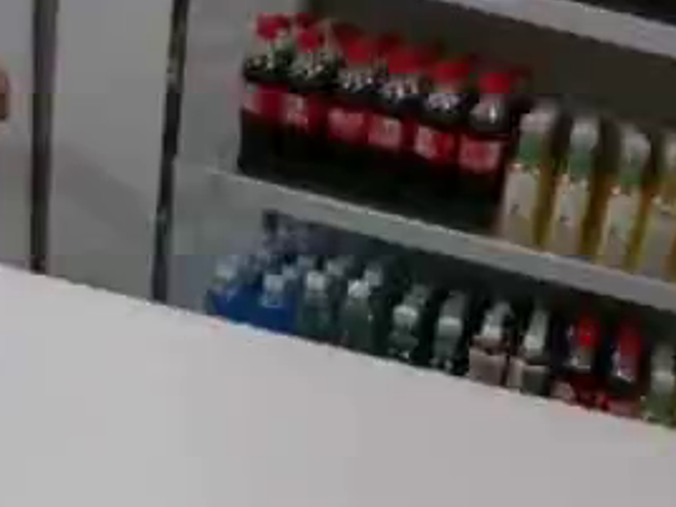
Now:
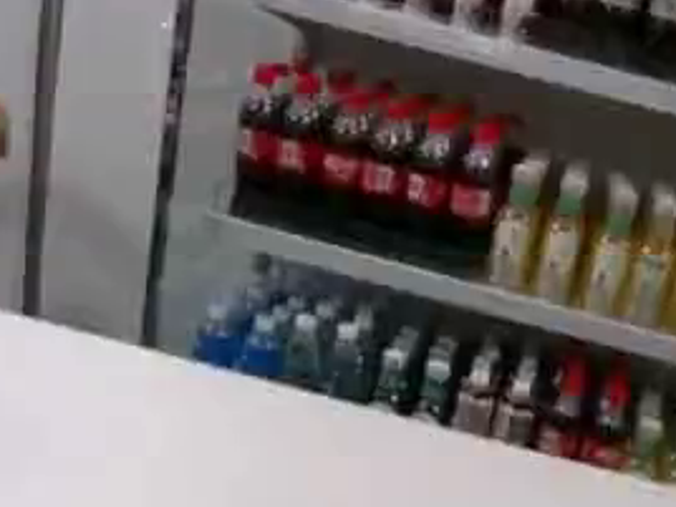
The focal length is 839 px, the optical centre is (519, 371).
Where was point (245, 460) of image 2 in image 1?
[263, 414]
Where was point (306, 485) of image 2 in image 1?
[324, 438]
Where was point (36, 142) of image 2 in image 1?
[37, 104]
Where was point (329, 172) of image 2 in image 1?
[334, 127]
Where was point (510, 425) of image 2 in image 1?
[523, 379]
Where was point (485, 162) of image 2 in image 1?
[493, 114]
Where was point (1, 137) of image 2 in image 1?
[2, 99]
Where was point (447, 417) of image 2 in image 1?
[460, 371]
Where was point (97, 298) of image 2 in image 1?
[105, 258]
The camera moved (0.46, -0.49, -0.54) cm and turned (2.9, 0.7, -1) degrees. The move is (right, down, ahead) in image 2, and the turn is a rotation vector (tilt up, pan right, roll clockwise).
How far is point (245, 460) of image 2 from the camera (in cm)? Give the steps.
Match in image 1: (263, 414)
Lens distortion: small
With the camera's turn undone = (263, 414) rotated by (-2.9, -0.7, 1) degrees = (250, 452)
Disparity in y = 452 - 460 = -8 px, too small to triangulate
Depth by eye ~ 48.7 cm
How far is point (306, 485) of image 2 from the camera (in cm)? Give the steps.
Match in image 1: (324, 438)
Lens distortion: small
With the camera's turn undone = (324, 438) rotated by (-2.9, -0.7, 1) degrees = (311, 478)
Disparity in y = 478 - 485 = -7 px, too small to triangulate
Depth by eye ~ 47.9 cm
